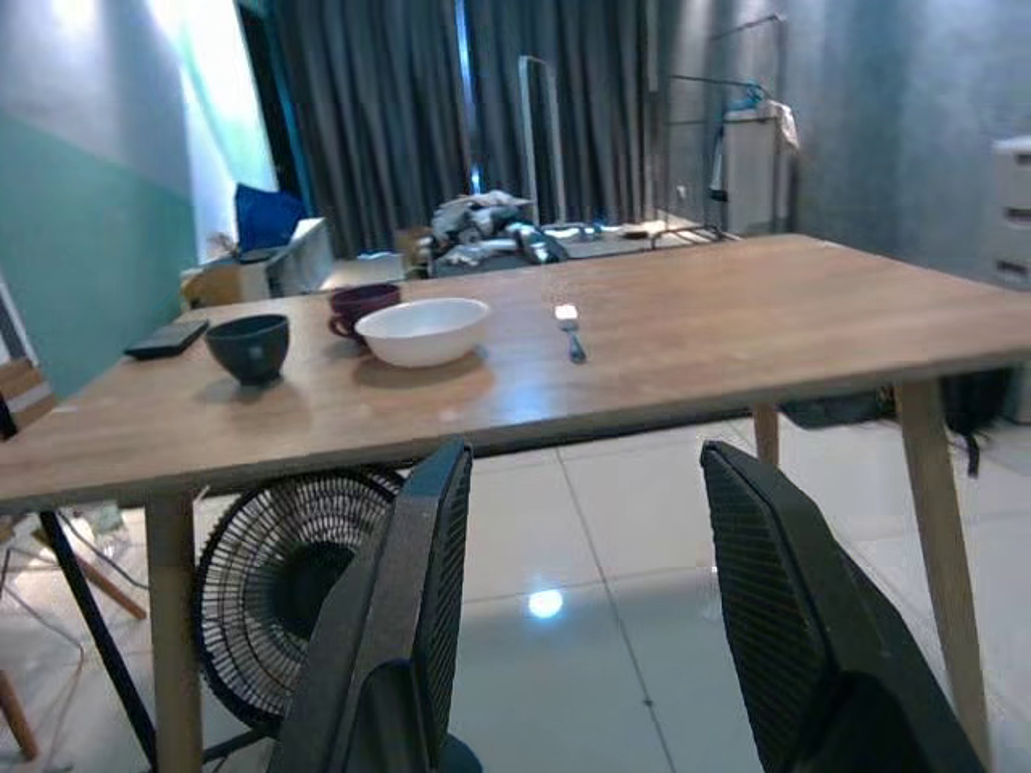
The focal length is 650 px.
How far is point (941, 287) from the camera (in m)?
0.85
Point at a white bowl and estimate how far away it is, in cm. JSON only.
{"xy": [445, 334], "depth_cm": 75.5}
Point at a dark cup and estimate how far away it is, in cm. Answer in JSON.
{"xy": [248, 347], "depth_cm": 74.5}
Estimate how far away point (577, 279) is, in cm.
114.5
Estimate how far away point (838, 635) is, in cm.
6.8
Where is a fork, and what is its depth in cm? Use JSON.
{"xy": [564, 313], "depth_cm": 89.3}
